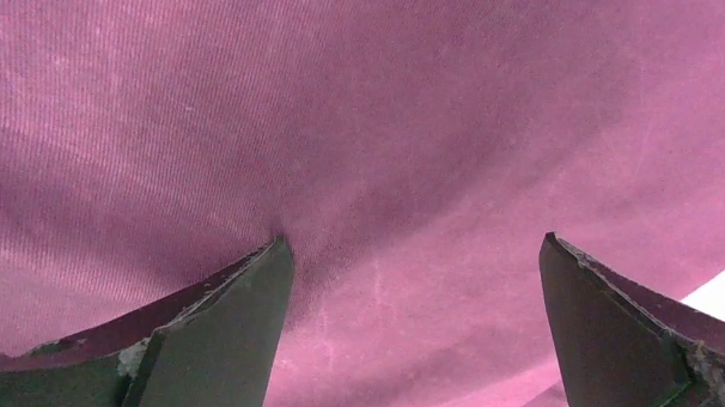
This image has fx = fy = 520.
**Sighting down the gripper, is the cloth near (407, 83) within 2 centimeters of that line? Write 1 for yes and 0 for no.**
0

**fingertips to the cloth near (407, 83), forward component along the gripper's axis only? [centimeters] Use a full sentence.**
Looking down the gripper's axis, the fingertips are behind the cloth near (407, 83) by 1.6 centimeters.

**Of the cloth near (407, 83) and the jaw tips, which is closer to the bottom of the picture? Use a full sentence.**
The jaw tips are nearer the bottom of the picture than the cloth near (407, 83).

